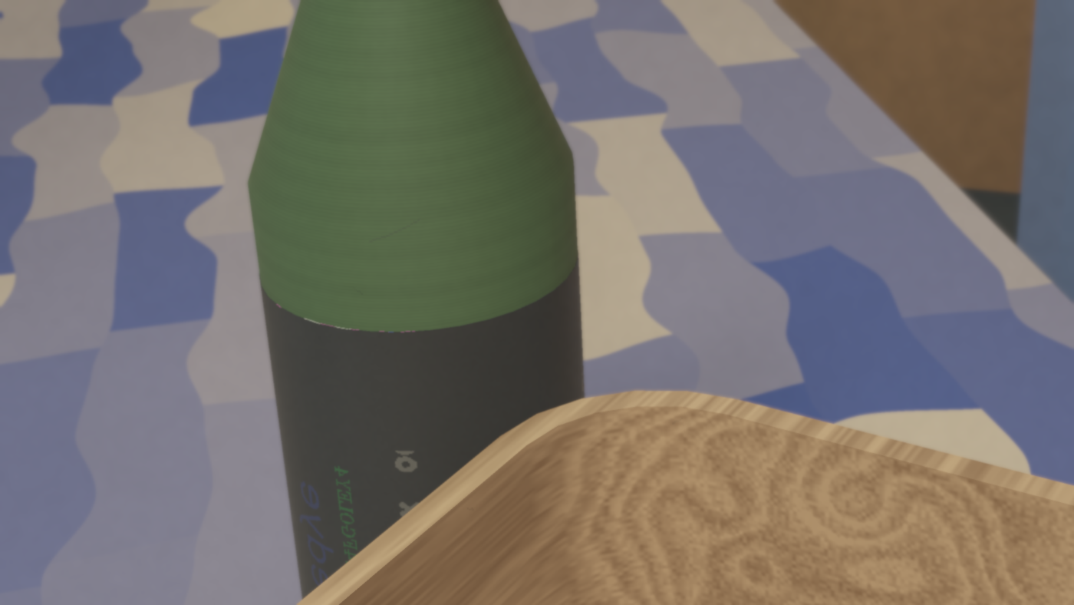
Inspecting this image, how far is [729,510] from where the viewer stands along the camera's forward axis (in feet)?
0.819

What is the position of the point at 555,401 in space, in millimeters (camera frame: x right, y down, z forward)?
(3, 16, 276)

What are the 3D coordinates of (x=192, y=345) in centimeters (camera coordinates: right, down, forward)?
(-9.1, 1.1, 46.3)

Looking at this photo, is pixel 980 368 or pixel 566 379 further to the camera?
pixel 980 368

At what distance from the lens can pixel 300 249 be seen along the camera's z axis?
0.259 metres

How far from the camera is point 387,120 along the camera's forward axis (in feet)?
0.821

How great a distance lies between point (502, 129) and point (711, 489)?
6.0 centimetres

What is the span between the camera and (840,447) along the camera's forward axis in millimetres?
235

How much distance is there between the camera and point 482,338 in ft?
0.859

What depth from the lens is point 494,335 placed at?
26.2 centimetres

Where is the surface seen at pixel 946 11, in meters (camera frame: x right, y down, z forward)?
(0.645, -0.459, 2.766)

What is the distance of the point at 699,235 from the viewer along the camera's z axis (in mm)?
510

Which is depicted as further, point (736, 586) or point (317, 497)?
point (317, 497)

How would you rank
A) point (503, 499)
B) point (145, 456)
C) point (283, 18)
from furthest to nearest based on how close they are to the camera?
1. point (283, 18)
2. point (145, 456)
3. point (503, 499)

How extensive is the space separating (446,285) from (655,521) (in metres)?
0.046

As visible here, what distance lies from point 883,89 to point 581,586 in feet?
8.825

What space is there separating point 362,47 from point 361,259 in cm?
3.0

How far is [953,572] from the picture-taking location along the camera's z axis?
233 mm

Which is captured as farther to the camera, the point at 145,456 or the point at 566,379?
the point at 145,456

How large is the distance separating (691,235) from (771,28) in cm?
19.4

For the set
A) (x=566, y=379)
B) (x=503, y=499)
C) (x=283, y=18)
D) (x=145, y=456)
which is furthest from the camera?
(x=283, y=18)

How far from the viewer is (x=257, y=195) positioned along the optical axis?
265 millimetres

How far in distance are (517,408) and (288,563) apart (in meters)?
0.119
